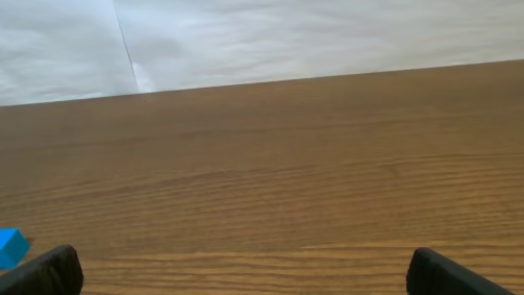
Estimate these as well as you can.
How far in the gripper's pointing direction does the blue cube lie beyond the fingertips? Answer: 16.1 cm
The blue cube sits on which side of the fingers, left or right? Answer: left
